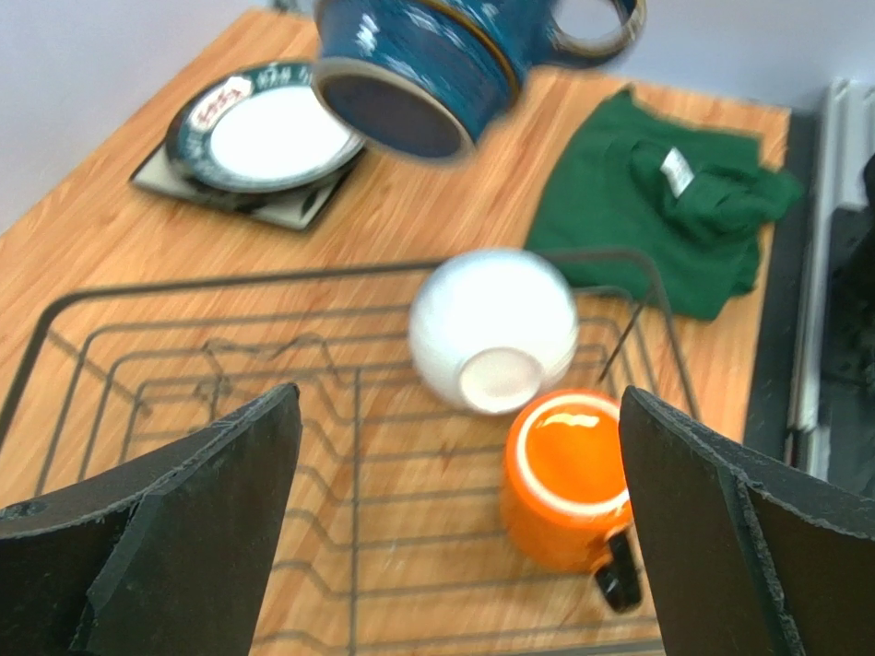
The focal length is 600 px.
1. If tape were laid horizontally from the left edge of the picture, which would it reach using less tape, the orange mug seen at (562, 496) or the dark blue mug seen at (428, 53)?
the dark blue mug
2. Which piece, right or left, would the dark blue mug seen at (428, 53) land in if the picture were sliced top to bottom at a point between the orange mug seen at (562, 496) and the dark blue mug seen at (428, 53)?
left
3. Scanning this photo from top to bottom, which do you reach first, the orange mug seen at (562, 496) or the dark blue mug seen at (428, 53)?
the dark blue mug
